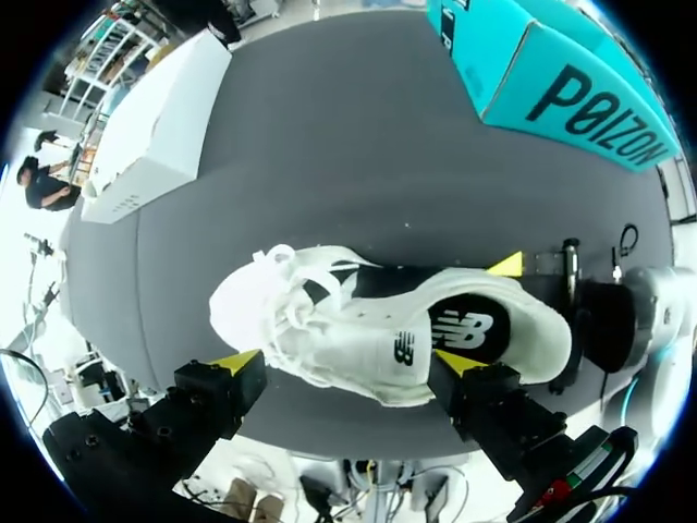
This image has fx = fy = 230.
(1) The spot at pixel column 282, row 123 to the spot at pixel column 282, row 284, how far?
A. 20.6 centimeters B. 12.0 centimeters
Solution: A
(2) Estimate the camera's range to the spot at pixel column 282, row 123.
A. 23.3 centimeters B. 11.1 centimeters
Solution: A
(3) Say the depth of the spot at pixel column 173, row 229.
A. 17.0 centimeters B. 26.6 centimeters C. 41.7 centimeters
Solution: B
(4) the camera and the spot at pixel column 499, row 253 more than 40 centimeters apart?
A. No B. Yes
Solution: A
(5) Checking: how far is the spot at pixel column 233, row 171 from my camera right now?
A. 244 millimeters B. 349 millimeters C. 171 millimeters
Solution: A
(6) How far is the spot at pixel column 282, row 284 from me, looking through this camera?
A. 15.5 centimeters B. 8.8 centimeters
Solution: A
